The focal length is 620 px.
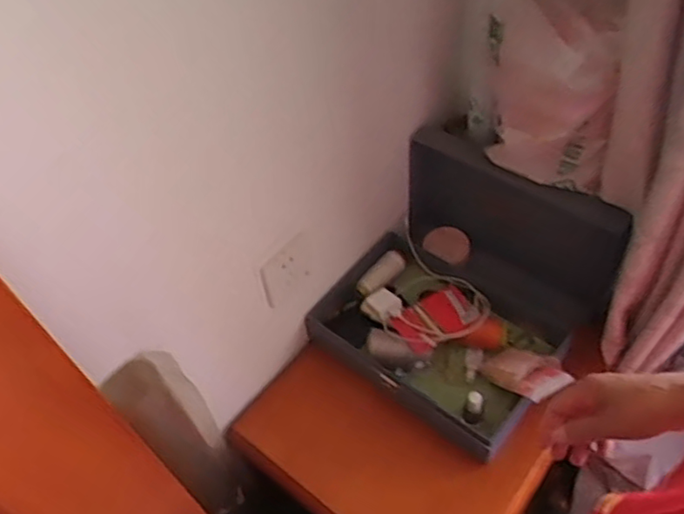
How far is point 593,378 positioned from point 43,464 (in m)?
0.477

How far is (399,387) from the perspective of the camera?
92.3 centimetres

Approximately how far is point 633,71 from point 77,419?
0.655 metres

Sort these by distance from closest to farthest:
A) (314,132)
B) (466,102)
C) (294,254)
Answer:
(294,254), (466,102), (314,132)

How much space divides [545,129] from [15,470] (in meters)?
0.708

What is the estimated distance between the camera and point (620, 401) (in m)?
0.492

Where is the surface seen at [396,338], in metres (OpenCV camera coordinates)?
(0.086, 0.128, 0.976)

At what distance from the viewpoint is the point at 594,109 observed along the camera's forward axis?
29.52 inches

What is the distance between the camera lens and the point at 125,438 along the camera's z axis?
60.4cm

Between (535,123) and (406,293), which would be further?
(406,293)

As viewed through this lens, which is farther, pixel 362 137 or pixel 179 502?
pixel 362 137

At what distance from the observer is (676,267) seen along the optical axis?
2.485 feet

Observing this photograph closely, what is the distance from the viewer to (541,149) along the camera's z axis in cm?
84.7

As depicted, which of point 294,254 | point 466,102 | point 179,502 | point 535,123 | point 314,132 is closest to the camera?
point 179,502

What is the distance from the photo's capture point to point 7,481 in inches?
20.54

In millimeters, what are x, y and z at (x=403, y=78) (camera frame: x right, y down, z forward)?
(126, -366, 1272)

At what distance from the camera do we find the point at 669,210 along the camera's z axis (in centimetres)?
71.1

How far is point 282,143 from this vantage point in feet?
4.549

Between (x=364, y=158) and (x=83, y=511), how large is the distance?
96.9cm

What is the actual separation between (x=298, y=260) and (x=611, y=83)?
1.532 ft

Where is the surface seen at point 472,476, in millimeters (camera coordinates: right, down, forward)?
(175, 296, 834)

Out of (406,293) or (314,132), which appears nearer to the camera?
(406,293)

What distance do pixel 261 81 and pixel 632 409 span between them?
103.2 cm
